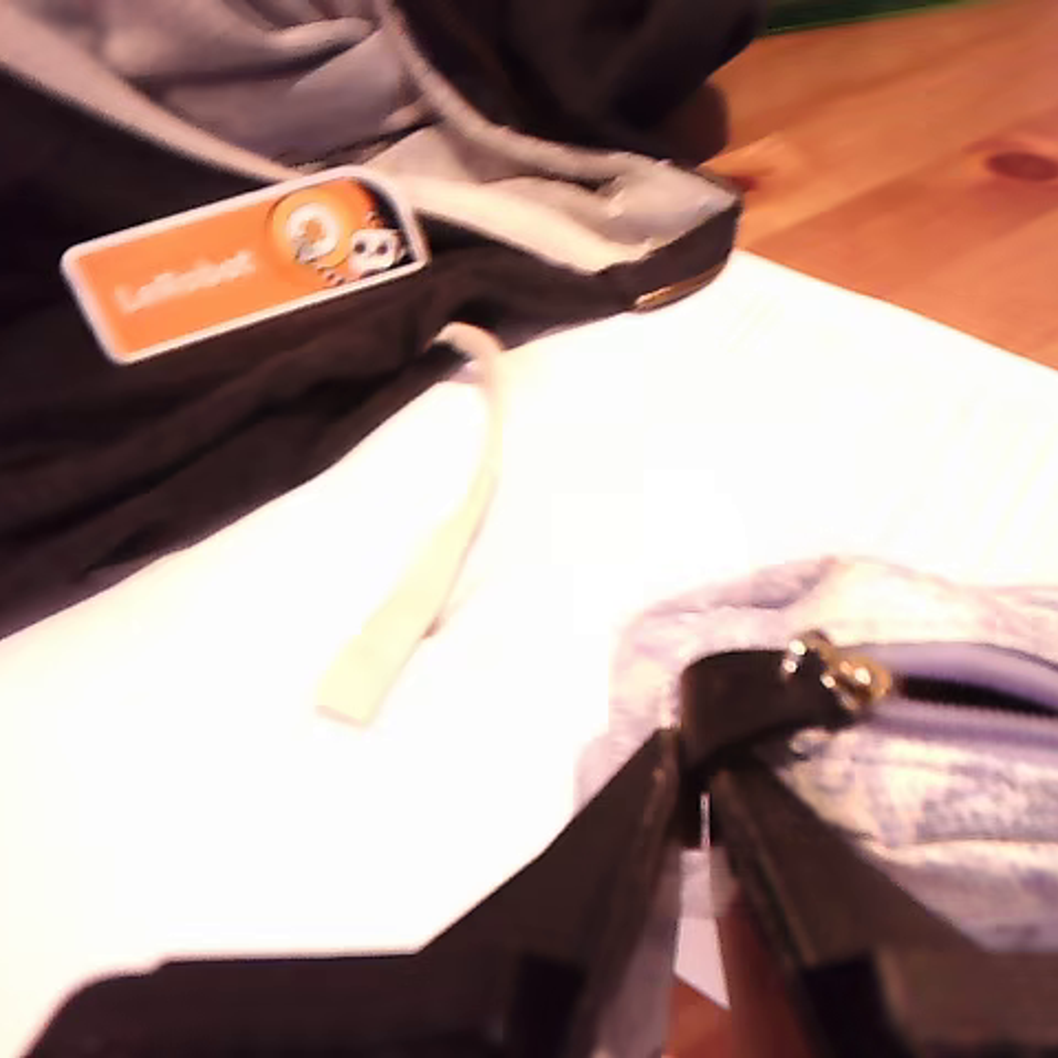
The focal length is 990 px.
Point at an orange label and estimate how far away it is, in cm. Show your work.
Location: (166, 285)
Endpoints: (85, 310), (397, 209)
Apparent size = sqrt((397 - 85)^2 + (310 - 209)^2) = 328 px
Actual size ≈ 9.7 cm
Depth = focal length * actual size / apparent size = 990 * 9.7 / 328 = 29.3 cm
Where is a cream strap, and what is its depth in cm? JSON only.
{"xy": [351, 693], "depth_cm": 24.0}
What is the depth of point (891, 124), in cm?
38.3
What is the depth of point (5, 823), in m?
0.22
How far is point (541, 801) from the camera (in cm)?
22.6
